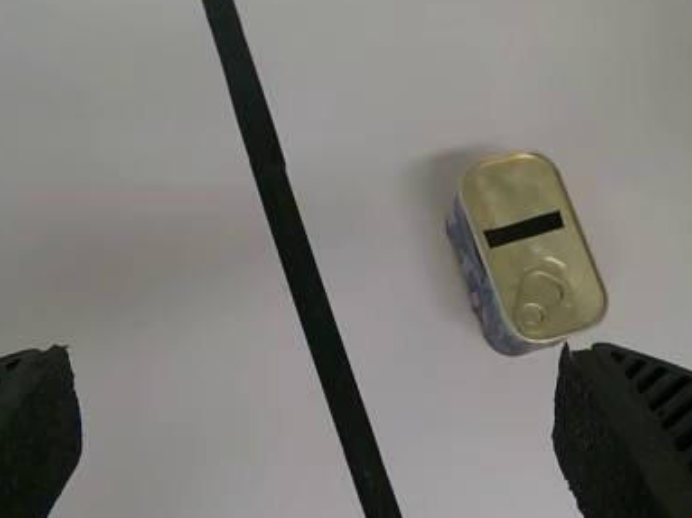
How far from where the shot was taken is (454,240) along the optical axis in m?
0.397

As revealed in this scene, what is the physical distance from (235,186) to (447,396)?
16.7cm

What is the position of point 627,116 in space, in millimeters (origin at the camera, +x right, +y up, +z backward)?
(176, 89, -446)

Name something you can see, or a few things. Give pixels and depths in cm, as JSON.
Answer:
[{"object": "tin", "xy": [530, 251], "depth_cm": 36.0}]

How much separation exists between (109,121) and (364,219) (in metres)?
0.157

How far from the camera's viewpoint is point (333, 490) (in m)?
0.356

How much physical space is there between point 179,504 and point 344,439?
89 mm

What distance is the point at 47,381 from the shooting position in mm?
106

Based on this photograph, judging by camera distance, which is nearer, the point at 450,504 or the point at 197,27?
the point at 450,504

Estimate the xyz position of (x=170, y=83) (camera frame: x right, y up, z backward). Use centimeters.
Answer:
(-10.3, 10.2, -42.9)

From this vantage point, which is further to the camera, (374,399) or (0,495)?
(374,399)

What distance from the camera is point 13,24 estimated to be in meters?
0.435

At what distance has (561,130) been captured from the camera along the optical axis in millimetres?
439

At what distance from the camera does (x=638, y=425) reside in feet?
0.291

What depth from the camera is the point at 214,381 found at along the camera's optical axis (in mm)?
371

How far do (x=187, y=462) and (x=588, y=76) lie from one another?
13.19 inches

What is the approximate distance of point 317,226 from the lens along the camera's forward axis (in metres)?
0.405
